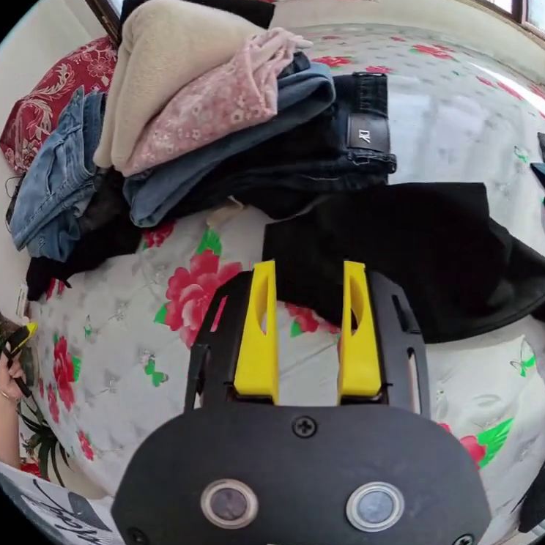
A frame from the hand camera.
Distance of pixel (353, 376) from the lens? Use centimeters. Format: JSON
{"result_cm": 5.9}

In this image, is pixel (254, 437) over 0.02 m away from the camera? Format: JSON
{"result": true}

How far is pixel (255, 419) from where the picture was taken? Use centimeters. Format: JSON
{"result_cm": 4.7}

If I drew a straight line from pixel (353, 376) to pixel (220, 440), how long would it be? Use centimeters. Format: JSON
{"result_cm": 4.5}

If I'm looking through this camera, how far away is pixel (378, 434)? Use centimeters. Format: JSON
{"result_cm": 3.9}

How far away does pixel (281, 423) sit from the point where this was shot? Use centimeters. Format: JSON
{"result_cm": 4.6}

